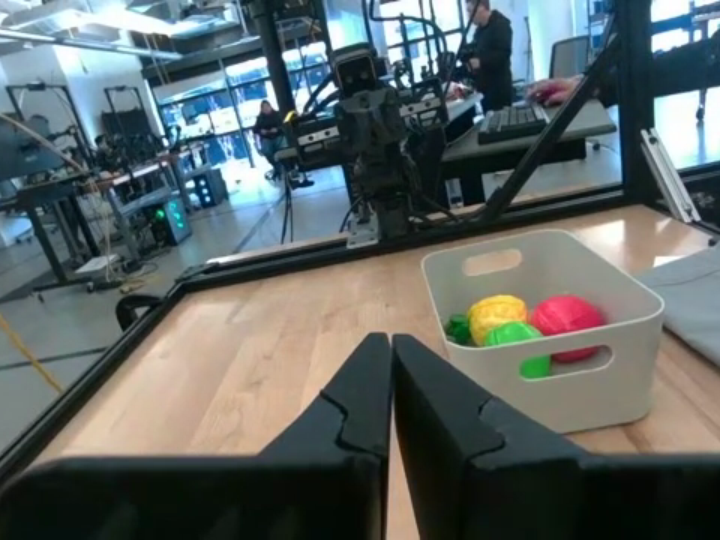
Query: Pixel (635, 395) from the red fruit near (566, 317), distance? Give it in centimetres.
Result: 8.1cm
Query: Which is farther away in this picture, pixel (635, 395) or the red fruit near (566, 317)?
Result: the red fruit near (566, 317)
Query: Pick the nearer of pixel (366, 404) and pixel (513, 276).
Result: pixel (366, 404)
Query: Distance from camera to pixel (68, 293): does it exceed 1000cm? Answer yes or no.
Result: no
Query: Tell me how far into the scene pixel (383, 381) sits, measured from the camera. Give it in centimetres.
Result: 8.0cm
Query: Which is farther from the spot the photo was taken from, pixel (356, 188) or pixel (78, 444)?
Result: pixel (356, 188)
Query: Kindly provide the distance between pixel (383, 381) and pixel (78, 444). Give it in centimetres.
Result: 47.7cm
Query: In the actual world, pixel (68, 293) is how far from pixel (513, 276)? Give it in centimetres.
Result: 455.3cm
